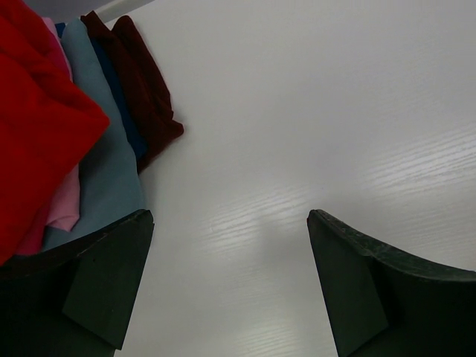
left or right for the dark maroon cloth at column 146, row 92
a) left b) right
a)

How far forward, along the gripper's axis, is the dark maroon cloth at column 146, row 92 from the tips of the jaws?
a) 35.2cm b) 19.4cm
b)

